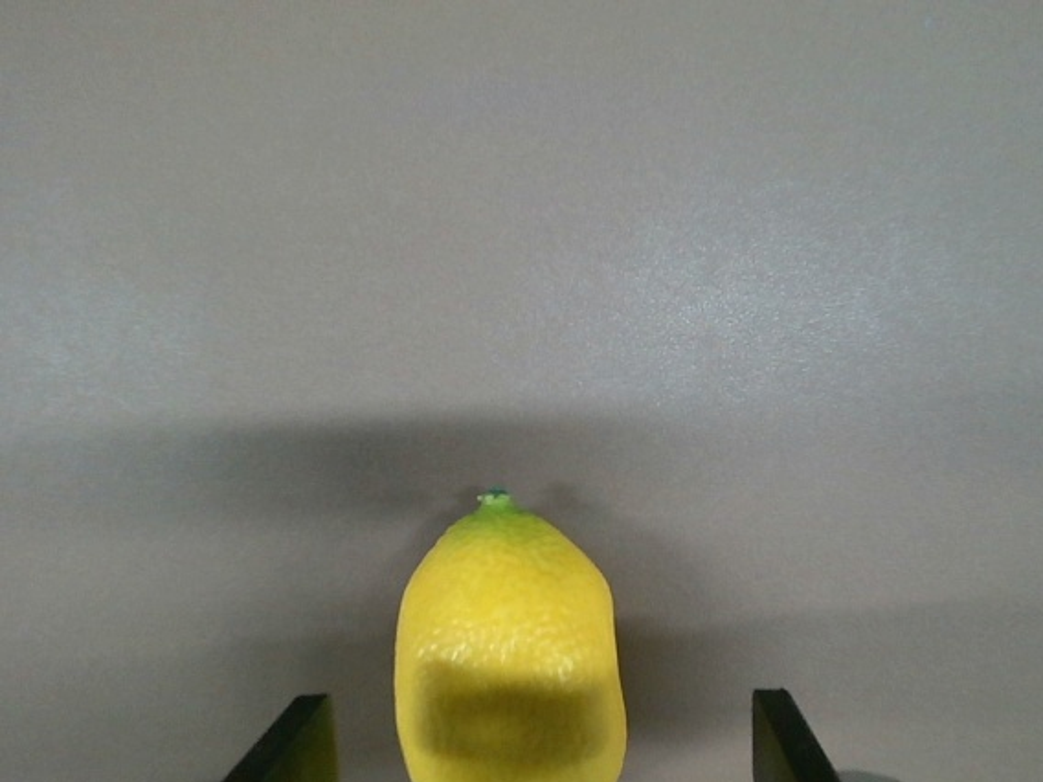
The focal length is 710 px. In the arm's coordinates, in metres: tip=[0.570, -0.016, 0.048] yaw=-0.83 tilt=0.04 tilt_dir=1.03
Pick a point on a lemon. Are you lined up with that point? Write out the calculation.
Lemon: pixel (507, 670)
Going straight down, the gripper lands at: (545, 699)
Error right in the image ≈ -0.008 m
Error up in the image ≈ 0.006 m
Image right, in the arm's axes = (cos(yaw), sin(yaw)) = (cos(-0.83), sin(-0.83)) = (0.675, -0.738)
Image up, in the arm's axes = (-sin(yaw), cos(yaw)) = (0.738, 0.675)
Move = error right * image right + error up * image up = -0.008 * (0.675, -0.738) + 0.006 * (0.738, 0.675) = (-0.001, 0.010) m
New position = tip + move = (0.570, -0.016) + (-0.001, 0.010) = (0.569, -0.006) m
Length of the move = sqrt((-0.001)^2 + 0.010^2) = 0.010 m
Lined up (within 0.02 m)? 0.010 < 0.02, so yes
